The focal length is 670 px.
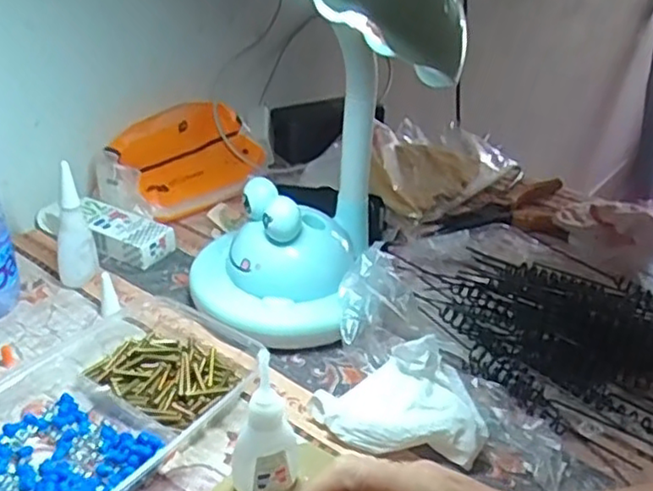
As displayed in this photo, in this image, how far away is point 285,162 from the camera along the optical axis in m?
0.758

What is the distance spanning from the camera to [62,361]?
44.8 cm

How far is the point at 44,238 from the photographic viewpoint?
0.593 meters

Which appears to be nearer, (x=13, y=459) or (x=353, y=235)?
(x=13, y=459)

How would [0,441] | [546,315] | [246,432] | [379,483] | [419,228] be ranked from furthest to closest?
[419,228], [546,315], [0,441], [246,432], [379,483]

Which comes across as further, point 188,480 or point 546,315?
point 546,315

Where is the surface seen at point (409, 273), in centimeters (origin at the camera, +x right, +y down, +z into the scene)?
(6.6, 2.3, 53.5)

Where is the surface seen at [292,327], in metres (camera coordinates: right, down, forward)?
(-0.024, 0.057, 0.464)

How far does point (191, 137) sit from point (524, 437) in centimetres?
42.5

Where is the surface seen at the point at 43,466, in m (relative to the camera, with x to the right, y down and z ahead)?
(-0.154, 0.120, 0.365)

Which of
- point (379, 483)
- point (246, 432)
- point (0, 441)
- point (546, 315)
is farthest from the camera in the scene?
point (546, 315)

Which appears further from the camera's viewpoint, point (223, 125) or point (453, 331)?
point (223, 125)

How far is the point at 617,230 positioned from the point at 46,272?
0.490 metres

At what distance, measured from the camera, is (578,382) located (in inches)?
17.88

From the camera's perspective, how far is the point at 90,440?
1.269 ft

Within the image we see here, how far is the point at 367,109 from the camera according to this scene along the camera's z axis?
477 millimetres

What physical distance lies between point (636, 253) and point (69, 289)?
0.463 metres

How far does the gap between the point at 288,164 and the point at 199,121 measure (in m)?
0.127

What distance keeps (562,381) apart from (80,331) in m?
0.337

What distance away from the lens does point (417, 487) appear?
268 millimetres

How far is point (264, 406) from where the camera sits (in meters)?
0.332

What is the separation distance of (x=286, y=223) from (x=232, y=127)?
26.1 cm

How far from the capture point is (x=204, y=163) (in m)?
0.678
